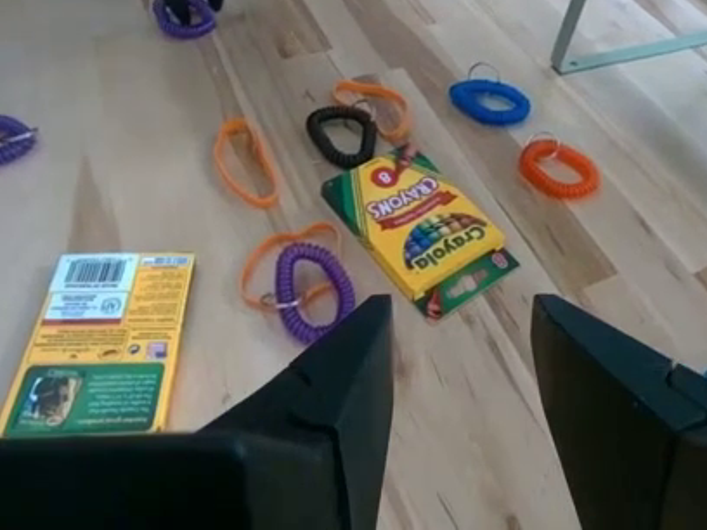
If this photo were flipped vertically, would the purple coil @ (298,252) appear on the left or right side of the gripper?
Answer:
left
Would moving the gripper right in the camera's view bring it closer to the purple coil?
Answer:
no
